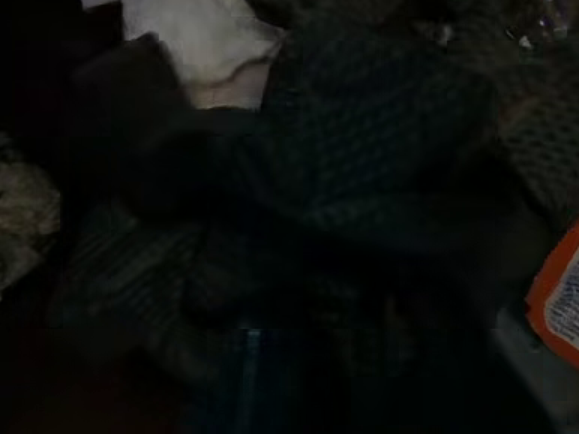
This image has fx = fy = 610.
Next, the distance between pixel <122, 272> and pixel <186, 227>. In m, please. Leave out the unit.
0.013
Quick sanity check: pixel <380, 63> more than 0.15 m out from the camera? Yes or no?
No.
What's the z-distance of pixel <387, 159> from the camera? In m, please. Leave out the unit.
0.085
